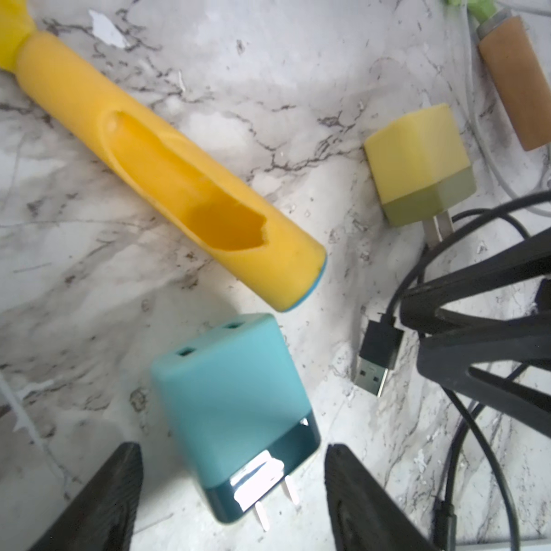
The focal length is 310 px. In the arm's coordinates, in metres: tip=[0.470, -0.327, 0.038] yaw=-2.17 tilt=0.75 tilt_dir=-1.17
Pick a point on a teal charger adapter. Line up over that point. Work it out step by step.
Teal charger adapter: at (231, 405)
Going straight down, the gripper lands at: (230, 455)
Gap right in the image ≈ -0.004 m
Gap up in the image ≈ 0.016 m
Image right, in the arm's axes = (cos(yaw), sin(yaw)) = (cos(-2.17), sin(-2.17)) = (-0.564, -0.826)
Image up, in the arm's axes = (-sin(yaw), cos(yaw)) = (0.826, -0.564)
Move = gap right × image right + gap up × image up = -0.004 × (-0.564, -0.826) + 0.016 × (0.826, -0.564) = (0.015, -0.006) m
Target = tip + move = (0.470, -0.327) + (0.015, -0.006) = (0.485, -0.333) m
Length of the move = √(0.015² + (-0.006)²) = 0.016 m
Lined up before moving (within 0.02 m)? 0.016 < 0.02, so yes
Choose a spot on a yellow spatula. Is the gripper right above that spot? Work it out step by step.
Yellow spatula: at (167, 167)
Going straight down, the gripper lands at: (230, 455)
Gap right in the image ≈ -0.024 m
Gap up in the image ≈ 0.079 m
Image right, in the arm's axes = (cos(yaw), sin(yaw)) = (cos(-2.17), sin(-2.17)) = (-0.564, -0.826)
Image up, in the arm's axes = (-sin(yaw), cos(yaw)) = (0.826, -0.564)
Move = gap right × image right + gap up × image up = -0.024 × (-0.564, -0.826) + 0.079 × (0.826, -0.564) = (0.079, -0.025) m
Target = tip + move = (0.470, -0.327) + (0.079, -0.025) = (0.549, -0.352) m
Length of the move = √(0.079² + (-0.025)²) = 0.083 m
Lined up (within 0.02 m)? 0.083 ≥ 0.02, so no
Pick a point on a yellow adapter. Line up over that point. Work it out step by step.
Yellow adapter: at (417, 162)
Going straight down, the gripper lands at: (230, 455)
Gap right in the image ≈ 0.088 m
Gap up in the image ≈ 0.105 m
Image right, in the arm's axes = (cos(yaw), sin(yaw)) = (cos(-2.17), sin(-2.17)) = (-0.564, -0.826)
Image up, in the arm's axes = (-sin(yaw), cos(yaw)) = (0.826, -0.564)
Move = gap right × image right + gap up × image up = 0.088 × (-0.564, -0.826) + 0.105 × (0.826, -0.564) = (0.037, -0.132) m
Target = tip + move = (0.470, -0.327) + (0.037, -0.132) = (0.507, -0.459) m
Length of the move = √(0.037² + (-0.132)²) = 0.137 m
Lined up before moving (within 0.02 m)? 0.137 ≥ 0.02, so no
